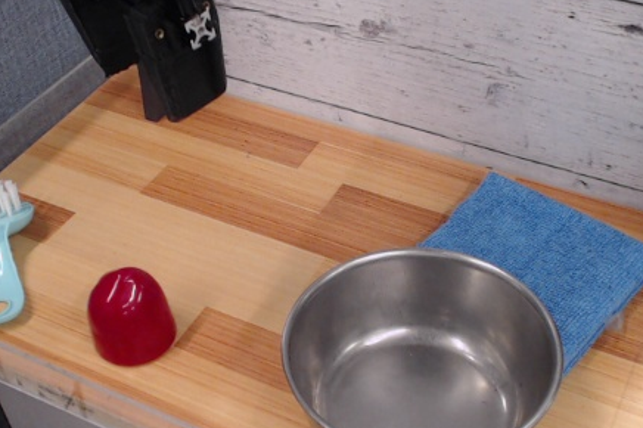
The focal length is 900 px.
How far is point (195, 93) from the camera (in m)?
0.343
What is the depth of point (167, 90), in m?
0.331
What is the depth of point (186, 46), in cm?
31.9
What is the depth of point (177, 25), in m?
0.309
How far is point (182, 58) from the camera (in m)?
0.331
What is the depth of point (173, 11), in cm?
30.9
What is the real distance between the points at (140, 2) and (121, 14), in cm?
5.3
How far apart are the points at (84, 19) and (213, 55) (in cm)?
6.3
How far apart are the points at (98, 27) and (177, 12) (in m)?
0.072
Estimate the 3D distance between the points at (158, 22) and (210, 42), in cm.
3.0
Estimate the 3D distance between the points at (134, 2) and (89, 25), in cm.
4.6
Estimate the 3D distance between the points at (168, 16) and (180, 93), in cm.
3.1
